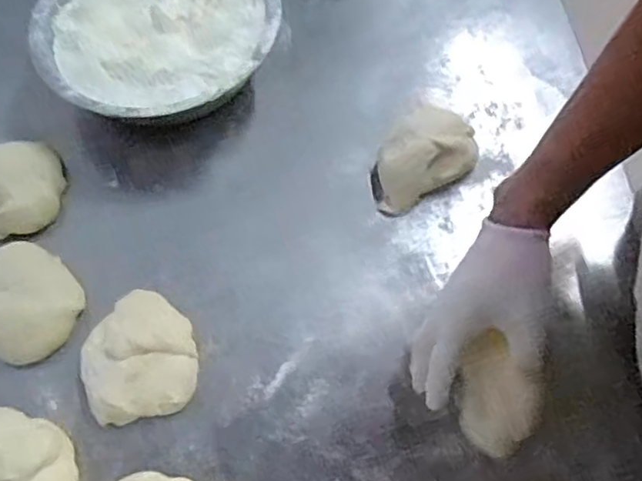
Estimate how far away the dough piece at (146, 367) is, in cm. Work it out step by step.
Endpoints: (139, 289), (139, 420)
Physical span ≈ 12.8 cm
Span in the image = 420 - 289 = 131 px
Focal length ≈ 610 px
Distance from the camera = focal length * physical span / span in the image = 610 * 12.8 / 131 = 59.6 cm
